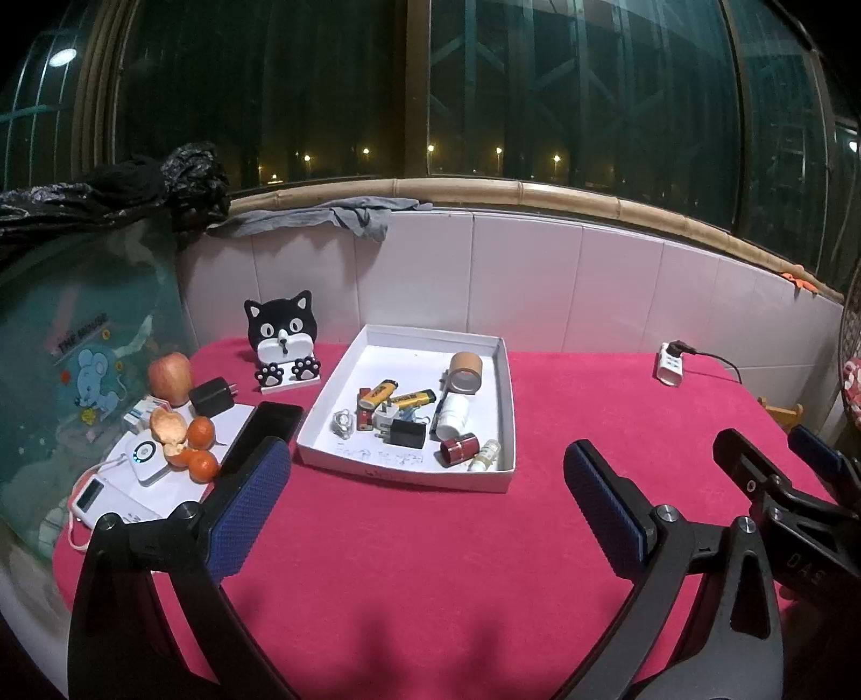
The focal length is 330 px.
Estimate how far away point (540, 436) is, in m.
0.422
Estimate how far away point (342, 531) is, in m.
0.297
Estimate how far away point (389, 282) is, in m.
0.559
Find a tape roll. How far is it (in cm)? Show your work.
Position in the image: (464, 368)
Endpoints: (448, 371), (481, 373)
Size in pixels = √((481 − 448)² + (373 − 371)²) = 33 px
True size ≈ 4.9 cm
Distance from the camera = focal length × true size / size in pixels = 330 × 4.9 / 33 = 49.0 cm
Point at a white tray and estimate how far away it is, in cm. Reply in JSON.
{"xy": [414, 358], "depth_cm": 58.2}
